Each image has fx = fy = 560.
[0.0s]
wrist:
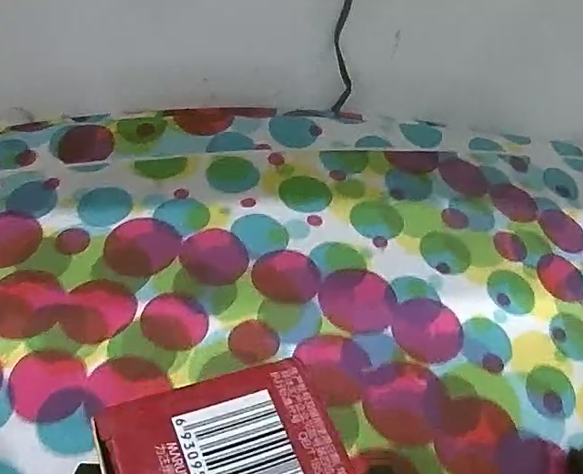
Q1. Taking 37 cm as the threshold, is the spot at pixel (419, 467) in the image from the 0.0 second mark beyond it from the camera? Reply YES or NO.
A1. NO

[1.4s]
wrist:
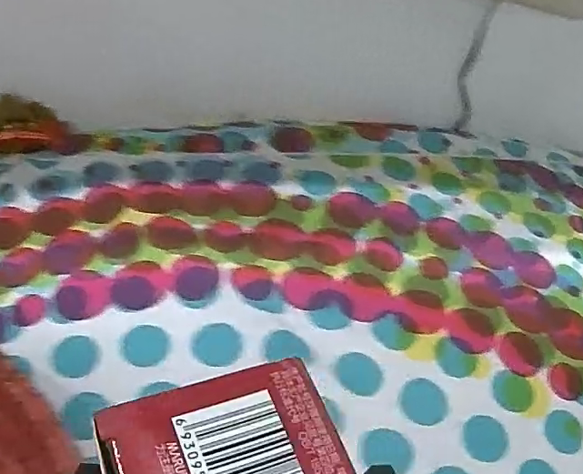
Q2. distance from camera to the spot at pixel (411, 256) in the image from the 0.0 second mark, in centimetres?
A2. 24.1 cm

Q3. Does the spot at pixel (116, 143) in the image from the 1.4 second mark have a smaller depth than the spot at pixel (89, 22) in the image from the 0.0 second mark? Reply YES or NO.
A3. NO

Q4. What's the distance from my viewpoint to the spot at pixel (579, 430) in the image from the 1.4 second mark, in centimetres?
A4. 24.8 cm

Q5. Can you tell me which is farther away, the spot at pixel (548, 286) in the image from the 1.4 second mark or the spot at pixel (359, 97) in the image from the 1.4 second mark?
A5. the spot at pixel (359, 97) in the image from the 1.4 second mark

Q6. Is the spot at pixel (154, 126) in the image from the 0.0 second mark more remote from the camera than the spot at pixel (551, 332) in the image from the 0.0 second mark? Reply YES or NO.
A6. YES

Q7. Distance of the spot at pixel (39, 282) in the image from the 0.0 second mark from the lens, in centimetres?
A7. 20.5 cm

